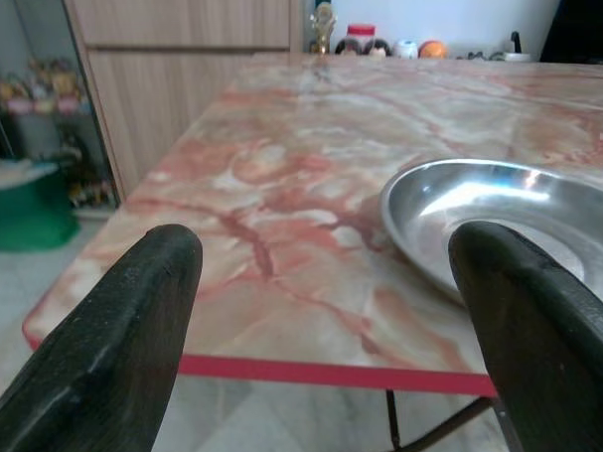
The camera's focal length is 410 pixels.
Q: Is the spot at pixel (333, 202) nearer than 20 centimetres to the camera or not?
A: Nope
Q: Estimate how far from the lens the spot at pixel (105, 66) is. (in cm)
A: 108.9 centimetres
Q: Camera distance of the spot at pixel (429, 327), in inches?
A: 9.0 inches
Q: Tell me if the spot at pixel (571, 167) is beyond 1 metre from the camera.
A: Nope
